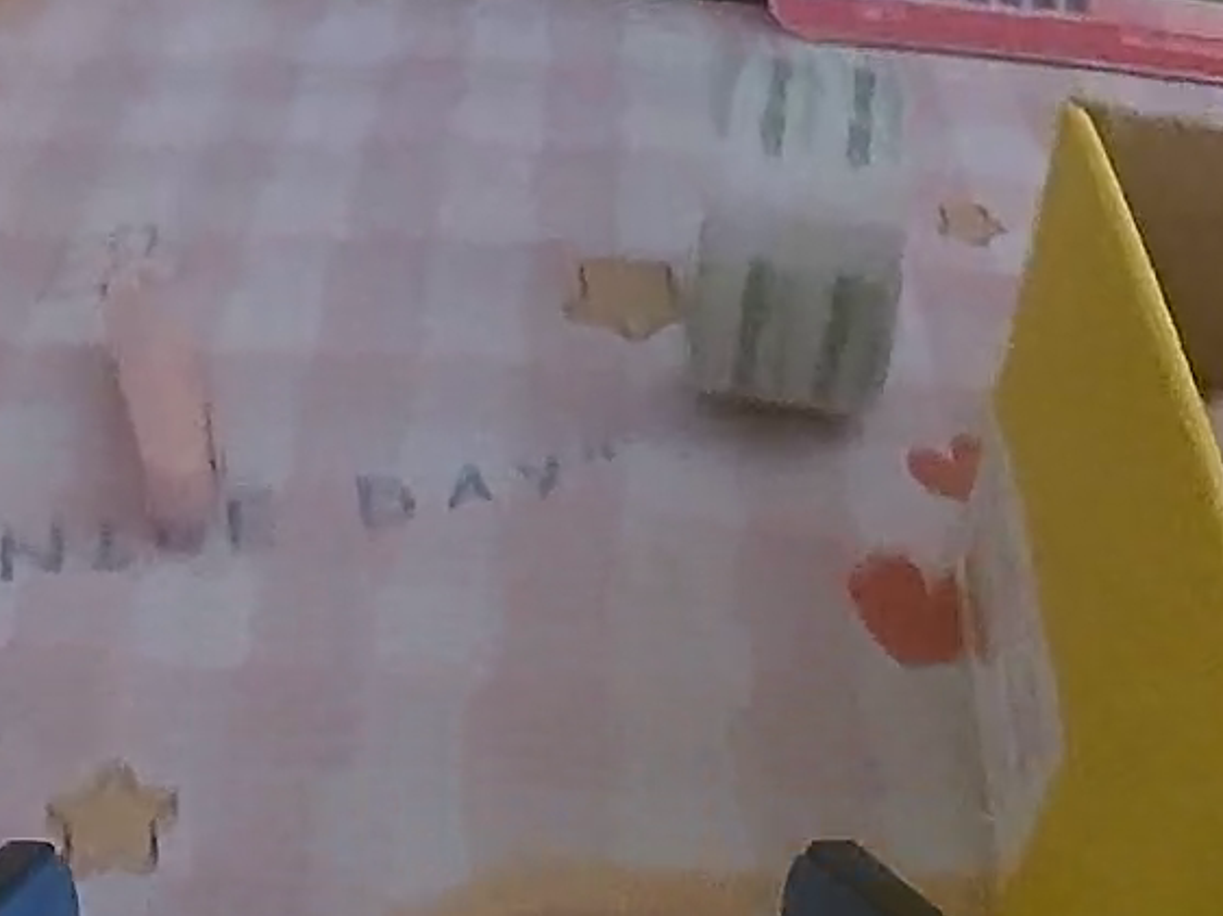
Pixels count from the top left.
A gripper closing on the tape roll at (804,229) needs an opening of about 44 mm.
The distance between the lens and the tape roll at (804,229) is 339 mm.
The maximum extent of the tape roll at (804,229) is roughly 84 mm.
